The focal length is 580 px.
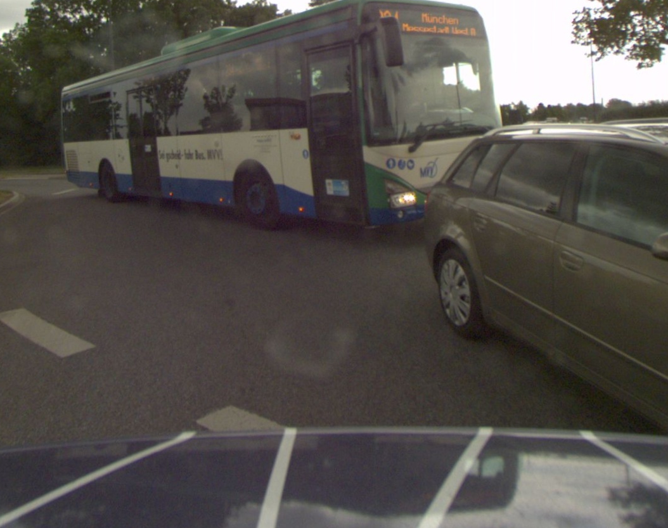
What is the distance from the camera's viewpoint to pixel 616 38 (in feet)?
55.0

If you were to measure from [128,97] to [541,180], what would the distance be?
9.74m

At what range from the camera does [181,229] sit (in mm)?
9640

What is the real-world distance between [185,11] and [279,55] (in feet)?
119

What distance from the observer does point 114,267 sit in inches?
287

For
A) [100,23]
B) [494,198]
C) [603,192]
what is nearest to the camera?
[603,192]

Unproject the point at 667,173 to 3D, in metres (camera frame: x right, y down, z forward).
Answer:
(1.55, -0.44, 2.80)

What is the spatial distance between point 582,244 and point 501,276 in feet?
1.55

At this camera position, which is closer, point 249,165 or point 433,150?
point 433,150

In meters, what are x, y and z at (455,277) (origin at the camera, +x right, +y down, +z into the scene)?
(0.77, 0.06, 3.92)

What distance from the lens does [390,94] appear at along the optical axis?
8296 mm

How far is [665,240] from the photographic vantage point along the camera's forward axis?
404cm

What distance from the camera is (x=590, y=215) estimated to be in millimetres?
2966

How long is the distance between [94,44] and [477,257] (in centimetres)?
3880

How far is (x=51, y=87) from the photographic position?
116 ft

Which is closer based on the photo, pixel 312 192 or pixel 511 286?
pixel 511 286

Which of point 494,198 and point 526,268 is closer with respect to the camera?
point 526,268

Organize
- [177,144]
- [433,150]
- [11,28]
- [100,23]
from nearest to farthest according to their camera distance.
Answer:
[433,150], [177,144], [100,23], [11,28]

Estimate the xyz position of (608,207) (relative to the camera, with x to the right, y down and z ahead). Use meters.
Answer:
(1.38, -0.30, 3.04)

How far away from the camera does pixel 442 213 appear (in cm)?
432

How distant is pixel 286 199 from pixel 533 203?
4359 millimetres

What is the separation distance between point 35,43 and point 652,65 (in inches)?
1423

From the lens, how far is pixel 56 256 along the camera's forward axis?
8166mm
